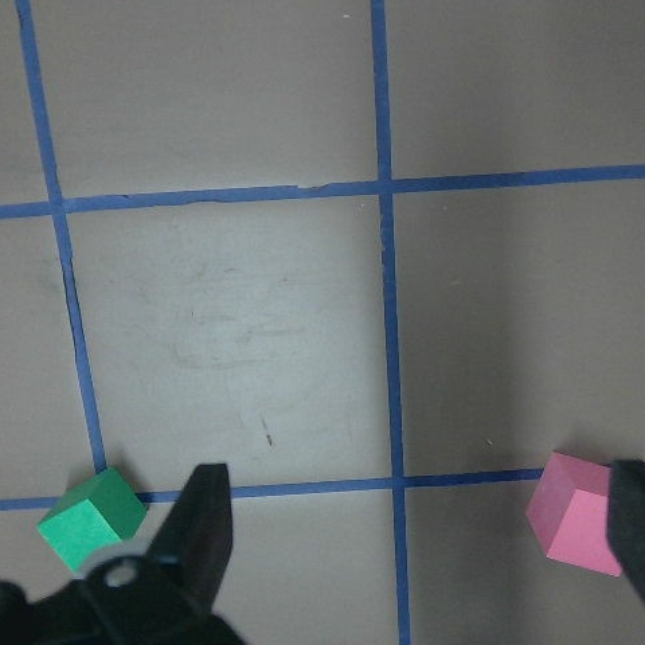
In a mirror-image copy of the picture, is the pink cube at x=567, y=511 farther right than the green cube at x=98, y=513?
=> No
Seen from the camera, does reaching the pink cube at x=567, y=511 from its right put the hand between the green cube at x=98, y=513 and the pink cube at x=567, y=511?
=> No
